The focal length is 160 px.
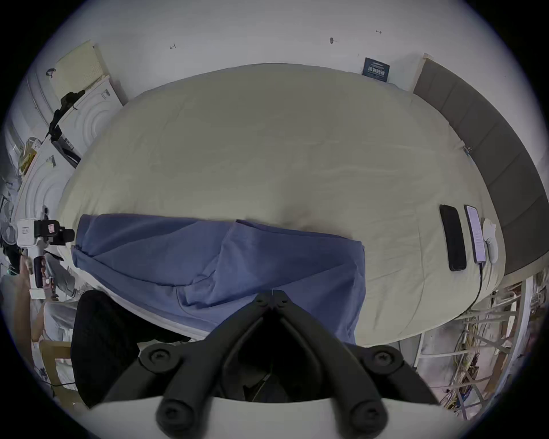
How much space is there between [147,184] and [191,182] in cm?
12.7

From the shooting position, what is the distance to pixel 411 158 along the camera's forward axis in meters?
0.292

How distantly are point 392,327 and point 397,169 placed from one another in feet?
1.008

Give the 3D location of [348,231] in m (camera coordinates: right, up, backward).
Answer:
(0.114, -0.017, -0.233)

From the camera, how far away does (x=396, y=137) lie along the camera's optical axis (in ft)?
1.050

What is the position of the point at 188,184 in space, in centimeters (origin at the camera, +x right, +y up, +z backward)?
(-16.2, 6.7, -27.6)

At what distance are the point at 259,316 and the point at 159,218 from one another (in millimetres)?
271

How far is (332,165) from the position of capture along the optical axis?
0.925 ft

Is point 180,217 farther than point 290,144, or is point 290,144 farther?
point 290,144

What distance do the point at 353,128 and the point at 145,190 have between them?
502mm

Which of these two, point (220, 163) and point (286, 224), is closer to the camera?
point (286, 224)

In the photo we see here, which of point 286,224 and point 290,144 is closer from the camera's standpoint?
point 286,224

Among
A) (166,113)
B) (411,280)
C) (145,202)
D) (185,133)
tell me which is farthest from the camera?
(166,113)

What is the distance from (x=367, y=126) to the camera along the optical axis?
0.335 m

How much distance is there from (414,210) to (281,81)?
1.992ft

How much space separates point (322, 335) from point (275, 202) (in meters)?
0.216

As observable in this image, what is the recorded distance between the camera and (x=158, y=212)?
0.255 meters

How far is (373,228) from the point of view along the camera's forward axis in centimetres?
23.3

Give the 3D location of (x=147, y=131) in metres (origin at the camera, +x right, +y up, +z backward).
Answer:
(-0.421, 0.293, -0.379)

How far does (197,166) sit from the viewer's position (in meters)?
0.292

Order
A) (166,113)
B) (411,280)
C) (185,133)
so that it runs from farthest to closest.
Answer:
(166,113) > (185,133) > (411,280)

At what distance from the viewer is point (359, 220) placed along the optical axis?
23.9 cm

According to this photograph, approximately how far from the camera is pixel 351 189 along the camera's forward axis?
26.1cm
